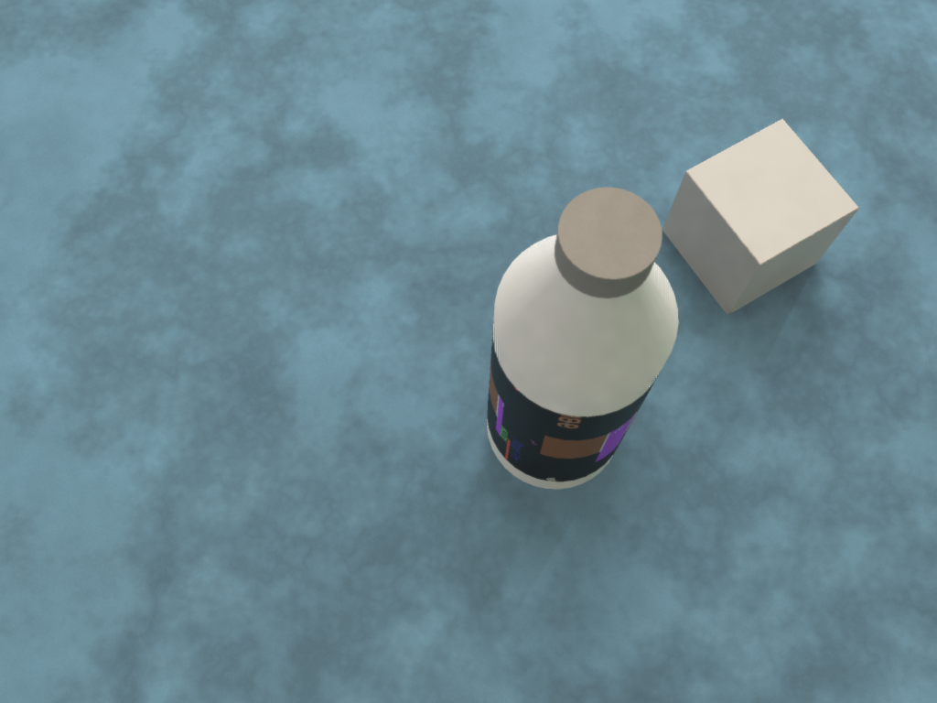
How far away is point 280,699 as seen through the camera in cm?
39.9

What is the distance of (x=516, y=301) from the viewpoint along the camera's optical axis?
0.31 metres

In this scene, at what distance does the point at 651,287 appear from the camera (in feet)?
0.96

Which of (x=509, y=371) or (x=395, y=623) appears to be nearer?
(x=509, y=371)

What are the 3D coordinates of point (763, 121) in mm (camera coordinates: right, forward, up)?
(161, 507, 125)

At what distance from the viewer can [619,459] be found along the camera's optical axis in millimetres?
438

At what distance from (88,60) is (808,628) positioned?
47.5 centimetres

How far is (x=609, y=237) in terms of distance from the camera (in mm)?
268

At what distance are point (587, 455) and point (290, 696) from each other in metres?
0.17

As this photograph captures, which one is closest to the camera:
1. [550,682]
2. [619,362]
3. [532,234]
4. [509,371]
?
[619,362]

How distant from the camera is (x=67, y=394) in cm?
44.9

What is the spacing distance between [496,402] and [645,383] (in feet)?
0.25

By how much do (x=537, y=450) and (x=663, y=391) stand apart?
100 mm

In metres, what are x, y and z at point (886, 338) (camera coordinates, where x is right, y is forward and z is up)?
(0.207, 0.461, 0.007)

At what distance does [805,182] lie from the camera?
1.403 feet

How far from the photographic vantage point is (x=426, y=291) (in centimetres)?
47.0

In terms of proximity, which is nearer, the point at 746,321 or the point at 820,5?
the point at 746,321
